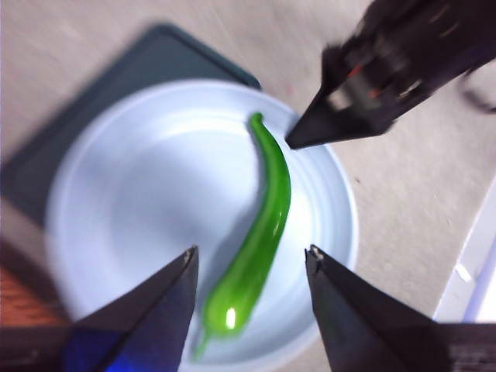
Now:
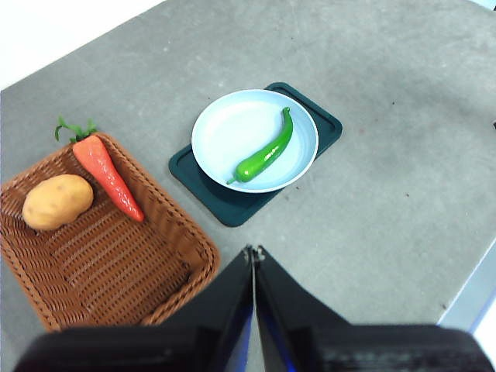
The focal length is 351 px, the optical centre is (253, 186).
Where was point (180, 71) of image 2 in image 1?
[5, 18]
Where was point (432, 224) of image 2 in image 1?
[391, 217]
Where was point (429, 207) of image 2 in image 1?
[386, 192]
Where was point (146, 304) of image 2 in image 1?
out of view
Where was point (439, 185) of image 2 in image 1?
[395, 159]
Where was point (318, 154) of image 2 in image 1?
hidden
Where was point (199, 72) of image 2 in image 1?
[36, 16]
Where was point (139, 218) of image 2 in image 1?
out of view
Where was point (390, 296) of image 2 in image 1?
hidden
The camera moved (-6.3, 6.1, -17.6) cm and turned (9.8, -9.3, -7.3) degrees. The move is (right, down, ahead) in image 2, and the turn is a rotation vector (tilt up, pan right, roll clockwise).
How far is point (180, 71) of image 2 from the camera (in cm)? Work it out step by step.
Match in image 1: (5, 18)
Lens distortion: small
Without the rotation = (5, 18) rotated by (-9.8, 9.3, 7.3) degrees = (110, 76)
Disparity in x = 110 − 180 = -70 px
Pixels from centre = 110 − 253 = -143 px
Depth = (focal length × move right − pixels from centre × move ahead) ÷ disparity = (351 × (-6.3) − (-143) × (-17.6)) ÷ (-70) = (-2211.3 − 2516.8) ÷ (-70) = -4728.1 ÷ (-70) = 67.5 cm
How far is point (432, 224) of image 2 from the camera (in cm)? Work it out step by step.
Match in image 1: (391, 217)
Lens distortion: small
Without the rotation = (391, 217) rotated by (-9.8, 9.3, 7.3) degrees = (459, 308)
Disparity in y = 308 − 224 = 84 px
Pixels from centre = 308 − 186 = 122 px
Depth = (focal length × move down − pixels from centre × move ahead) ÷ disparity = (351 × 6.1 − 122 × (-17.6)) ÷ 84 = (2141.1 − (-2147.2)) ÷ 84 = 4288.3 ÷ 84 = 51.1 cm
